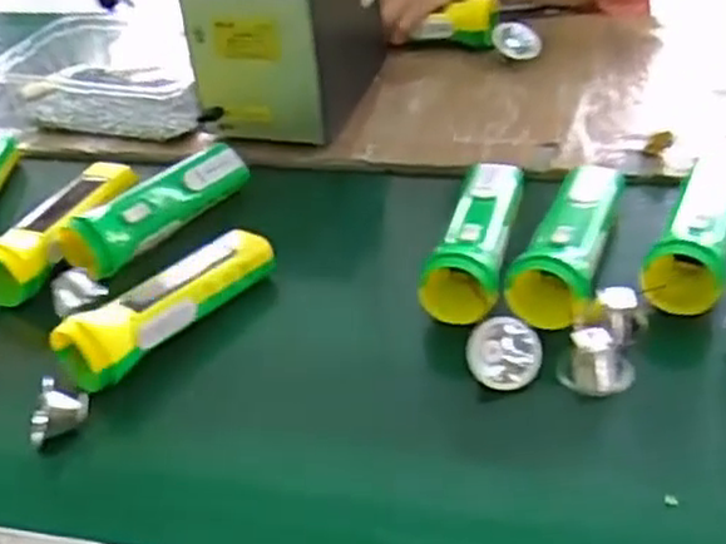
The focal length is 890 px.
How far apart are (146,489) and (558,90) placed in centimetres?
51.6

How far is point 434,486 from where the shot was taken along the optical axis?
646 mm

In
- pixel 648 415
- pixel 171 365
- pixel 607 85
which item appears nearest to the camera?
pixel 648 415

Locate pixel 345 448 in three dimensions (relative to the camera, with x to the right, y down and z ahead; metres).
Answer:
(-0.013, 0.132, 0.667)

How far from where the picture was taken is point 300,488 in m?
0.652

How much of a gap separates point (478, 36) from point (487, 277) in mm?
416

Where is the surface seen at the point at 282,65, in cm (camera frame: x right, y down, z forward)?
(-7.0, -17.9, 77.2)

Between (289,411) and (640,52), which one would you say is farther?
(640,52)

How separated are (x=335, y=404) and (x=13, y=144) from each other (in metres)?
0.416

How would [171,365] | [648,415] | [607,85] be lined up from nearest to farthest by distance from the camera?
[648,415] → [171,365] → [607,85]

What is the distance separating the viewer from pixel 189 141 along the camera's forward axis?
0.840 metres

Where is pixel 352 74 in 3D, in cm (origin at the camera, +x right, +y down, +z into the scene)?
(-0.9, -18.4, 83.0)

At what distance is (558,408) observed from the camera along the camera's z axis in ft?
1.898

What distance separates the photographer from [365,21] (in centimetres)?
82.9

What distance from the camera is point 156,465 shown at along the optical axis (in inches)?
24.64

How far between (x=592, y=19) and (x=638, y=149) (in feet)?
0.979

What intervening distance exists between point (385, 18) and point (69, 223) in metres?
0.424

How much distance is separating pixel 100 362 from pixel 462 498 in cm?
26.2

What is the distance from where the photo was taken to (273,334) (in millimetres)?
682

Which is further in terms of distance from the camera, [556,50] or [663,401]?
[556,50]

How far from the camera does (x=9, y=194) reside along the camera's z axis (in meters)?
0.849

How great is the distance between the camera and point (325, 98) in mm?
774

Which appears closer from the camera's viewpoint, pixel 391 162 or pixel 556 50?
pixel 391 162
